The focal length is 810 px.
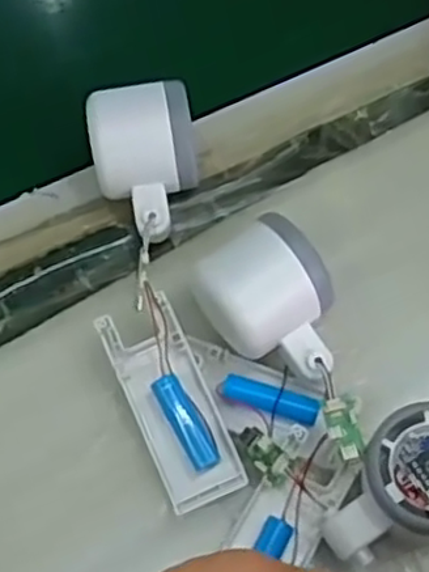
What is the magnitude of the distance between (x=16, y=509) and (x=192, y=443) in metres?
0.09

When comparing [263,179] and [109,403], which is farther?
[263,179]

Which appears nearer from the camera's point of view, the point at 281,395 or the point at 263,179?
the point at 281,395

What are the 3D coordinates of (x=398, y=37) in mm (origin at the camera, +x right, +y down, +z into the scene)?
(117, -157, 522)

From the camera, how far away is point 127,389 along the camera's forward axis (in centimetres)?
40.4

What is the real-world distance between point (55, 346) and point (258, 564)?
180mm

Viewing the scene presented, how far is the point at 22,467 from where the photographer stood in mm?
396

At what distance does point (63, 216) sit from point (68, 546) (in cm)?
18.7

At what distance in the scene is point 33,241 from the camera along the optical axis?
1.490ft

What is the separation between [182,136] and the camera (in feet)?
1.42

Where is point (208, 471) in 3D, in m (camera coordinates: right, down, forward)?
(-0.003, 0.091, 0.389)

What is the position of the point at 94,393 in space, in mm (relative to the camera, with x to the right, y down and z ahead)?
(-61, 55, 408)

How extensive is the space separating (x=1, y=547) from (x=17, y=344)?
0.10 metres

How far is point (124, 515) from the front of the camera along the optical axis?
386 millimetres

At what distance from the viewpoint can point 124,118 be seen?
1.416ft

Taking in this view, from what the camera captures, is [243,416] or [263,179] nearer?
[243,416]

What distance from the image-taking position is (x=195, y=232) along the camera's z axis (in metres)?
0.46

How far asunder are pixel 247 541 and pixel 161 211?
0.18m

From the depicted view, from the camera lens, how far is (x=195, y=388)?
15.78 inches

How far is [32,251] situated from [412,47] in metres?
0.27

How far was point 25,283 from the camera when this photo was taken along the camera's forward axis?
1.462 feet
